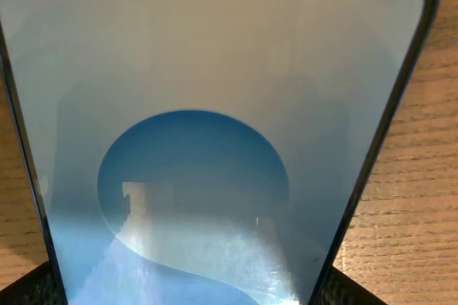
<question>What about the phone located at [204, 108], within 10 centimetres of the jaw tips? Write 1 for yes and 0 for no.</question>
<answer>1</answer>
